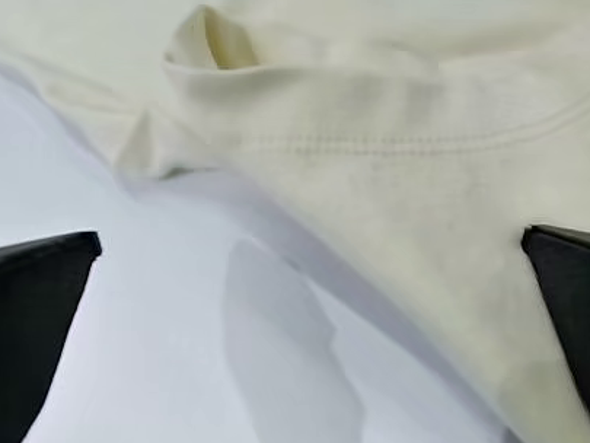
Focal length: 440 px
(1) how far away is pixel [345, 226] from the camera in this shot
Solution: Somewhere near 4.0 inches.
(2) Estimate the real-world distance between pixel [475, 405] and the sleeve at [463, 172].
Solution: Around 2.2 inches.
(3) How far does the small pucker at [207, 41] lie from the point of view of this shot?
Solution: Maybe 5.6 inches.
